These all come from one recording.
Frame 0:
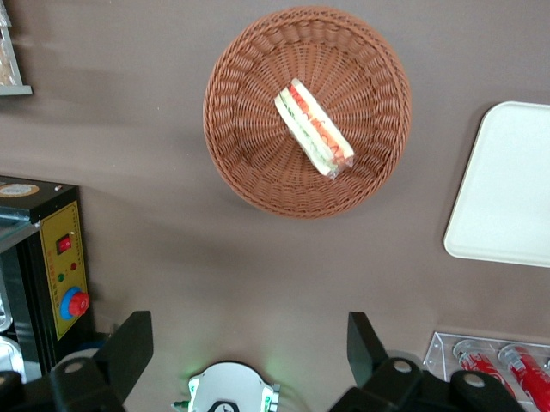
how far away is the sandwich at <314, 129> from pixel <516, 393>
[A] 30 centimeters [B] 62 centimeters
B

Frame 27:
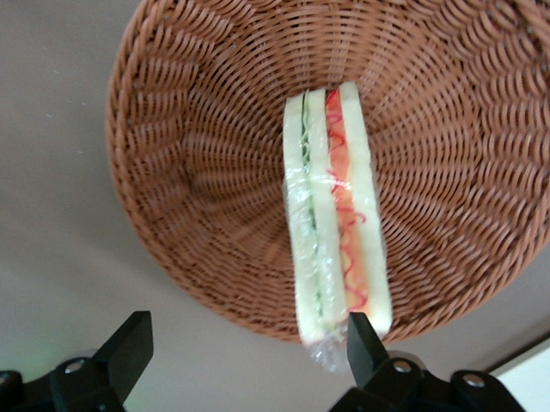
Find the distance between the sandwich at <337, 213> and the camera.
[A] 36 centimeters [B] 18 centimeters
B

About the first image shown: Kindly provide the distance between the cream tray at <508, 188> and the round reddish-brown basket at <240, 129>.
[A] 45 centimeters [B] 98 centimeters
A

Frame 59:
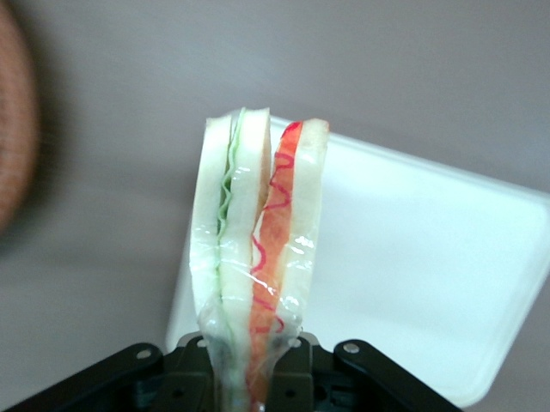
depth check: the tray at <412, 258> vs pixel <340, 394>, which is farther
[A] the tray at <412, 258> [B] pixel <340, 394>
A

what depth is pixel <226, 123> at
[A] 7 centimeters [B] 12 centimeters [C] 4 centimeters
B

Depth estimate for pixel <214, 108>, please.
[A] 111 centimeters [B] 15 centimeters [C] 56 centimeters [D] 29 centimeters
D

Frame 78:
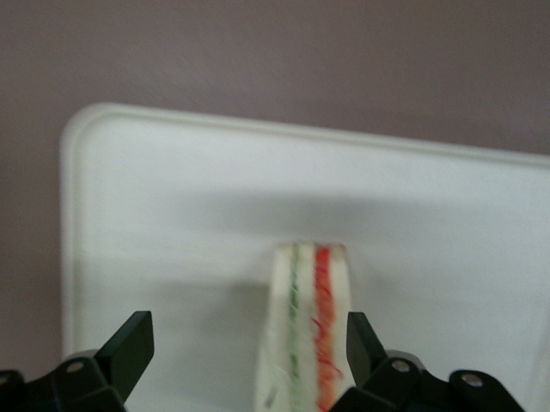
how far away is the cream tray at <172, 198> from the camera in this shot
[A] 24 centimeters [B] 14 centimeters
A

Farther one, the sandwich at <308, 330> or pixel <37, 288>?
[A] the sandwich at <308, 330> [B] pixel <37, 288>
B

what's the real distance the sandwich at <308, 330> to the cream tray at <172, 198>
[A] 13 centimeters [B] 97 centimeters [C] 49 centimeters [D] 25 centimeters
A

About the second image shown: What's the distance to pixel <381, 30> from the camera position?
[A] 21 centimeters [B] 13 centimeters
A

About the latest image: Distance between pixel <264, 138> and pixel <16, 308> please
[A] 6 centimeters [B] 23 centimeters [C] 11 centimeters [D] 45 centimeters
B

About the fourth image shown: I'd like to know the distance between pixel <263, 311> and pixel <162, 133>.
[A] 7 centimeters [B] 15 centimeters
B

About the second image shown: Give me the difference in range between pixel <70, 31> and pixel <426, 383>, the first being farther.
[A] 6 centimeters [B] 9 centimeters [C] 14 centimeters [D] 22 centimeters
C

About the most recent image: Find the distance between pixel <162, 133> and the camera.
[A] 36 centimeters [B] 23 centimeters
B

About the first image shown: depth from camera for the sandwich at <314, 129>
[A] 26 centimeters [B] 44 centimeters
B

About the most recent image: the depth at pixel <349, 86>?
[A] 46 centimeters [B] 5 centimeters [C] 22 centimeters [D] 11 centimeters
C

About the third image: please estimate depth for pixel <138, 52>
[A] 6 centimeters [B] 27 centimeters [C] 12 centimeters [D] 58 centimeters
B

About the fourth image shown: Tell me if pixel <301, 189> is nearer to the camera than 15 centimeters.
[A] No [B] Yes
A

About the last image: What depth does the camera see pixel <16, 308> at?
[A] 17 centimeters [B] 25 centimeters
B

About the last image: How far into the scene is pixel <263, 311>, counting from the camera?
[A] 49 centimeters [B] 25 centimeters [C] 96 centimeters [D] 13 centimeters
B

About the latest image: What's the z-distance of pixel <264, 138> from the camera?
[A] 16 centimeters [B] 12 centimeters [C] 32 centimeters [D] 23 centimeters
D

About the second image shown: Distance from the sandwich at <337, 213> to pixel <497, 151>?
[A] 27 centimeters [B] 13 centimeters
B

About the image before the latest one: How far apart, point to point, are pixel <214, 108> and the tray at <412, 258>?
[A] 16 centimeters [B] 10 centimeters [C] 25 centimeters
C

